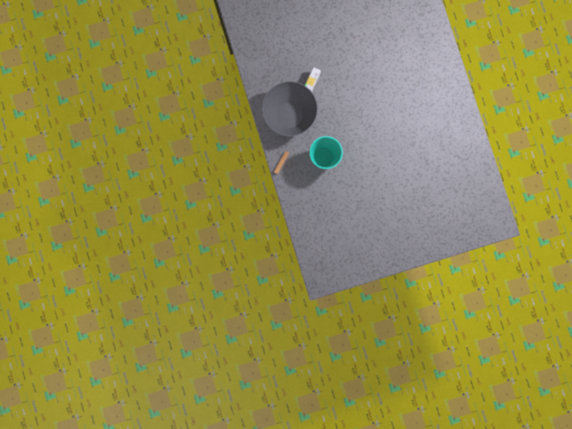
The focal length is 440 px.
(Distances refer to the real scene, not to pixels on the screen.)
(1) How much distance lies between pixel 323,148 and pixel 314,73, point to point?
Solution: 19.8 centimetres
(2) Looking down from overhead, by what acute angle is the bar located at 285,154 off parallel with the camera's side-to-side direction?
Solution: 61 deg
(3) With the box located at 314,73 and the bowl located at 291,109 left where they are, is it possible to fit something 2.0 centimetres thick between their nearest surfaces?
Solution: nope
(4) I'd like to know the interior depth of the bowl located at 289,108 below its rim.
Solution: 6.0 centimetres
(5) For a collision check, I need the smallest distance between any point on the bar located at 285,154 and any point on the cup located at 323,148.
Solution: 6.2 centimetres
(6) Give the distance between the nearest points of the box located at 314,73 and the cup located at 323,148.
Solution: 13.8 centimetres
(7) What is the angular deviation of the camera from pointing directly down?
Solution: 2 deg
